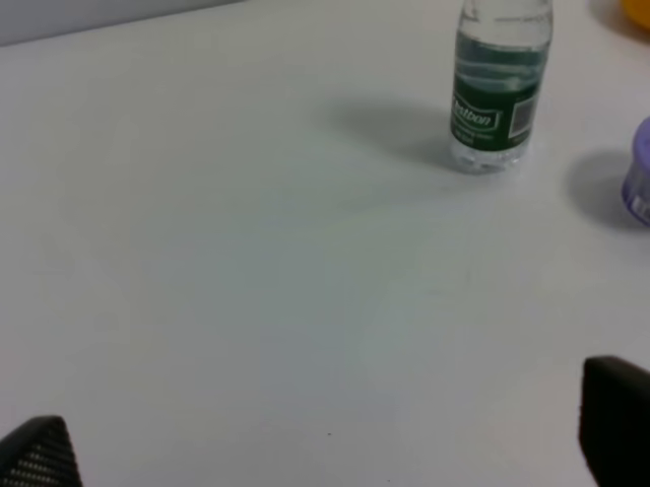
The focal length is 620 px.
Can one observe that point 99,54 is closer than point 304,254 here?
No

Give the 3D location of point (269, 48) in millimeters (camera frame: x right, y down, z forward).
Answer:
(-54, -191, 618)

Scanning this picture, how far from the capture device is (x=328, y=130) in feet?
1.740

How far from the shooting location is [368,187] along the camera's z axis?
483 mm

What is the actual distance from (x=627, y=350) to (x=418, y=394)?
12.8 cm

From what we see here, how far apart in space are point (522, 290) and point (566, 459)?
11.1cm

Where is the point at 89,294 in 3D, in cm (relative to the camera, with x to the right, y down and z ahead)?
(-16.5, 3.9, 43.9)

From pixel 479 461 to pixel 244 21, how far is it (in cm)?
49.7

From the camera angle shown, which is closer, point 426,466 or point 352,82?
point 426,466

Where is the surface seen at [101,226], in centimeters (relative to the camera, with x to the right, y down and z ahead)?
(-17.2, -1.0, 48.1)

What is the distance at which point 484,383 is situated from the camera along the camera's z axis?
369 mm

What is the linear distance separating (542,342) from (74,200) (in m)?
0.369

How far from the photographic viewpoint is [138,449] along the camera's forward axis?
36.1cm

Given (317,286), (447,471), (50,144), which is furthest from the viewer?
(50,144)

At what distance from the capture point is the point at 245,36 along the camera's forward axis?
2.082 ft

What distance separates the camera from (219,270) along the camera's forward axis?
44.2 centimetres

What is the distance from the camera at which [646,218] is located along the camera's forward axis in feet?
1.409

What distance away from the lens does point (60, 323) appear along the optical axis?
425 millimetres

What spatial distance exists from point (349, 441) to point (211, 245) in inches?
7.16

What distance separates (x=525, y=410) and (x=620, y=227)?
16.1 cm

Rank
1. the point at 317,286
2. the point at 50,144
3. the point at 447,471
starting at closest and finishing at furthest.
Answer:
1. the point at 447,471
2. the point at 317,286
3. the point at 50,144

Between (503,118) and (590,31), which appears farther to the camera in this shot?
(590,31)

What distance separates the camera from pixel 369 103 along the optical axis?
0.548 m
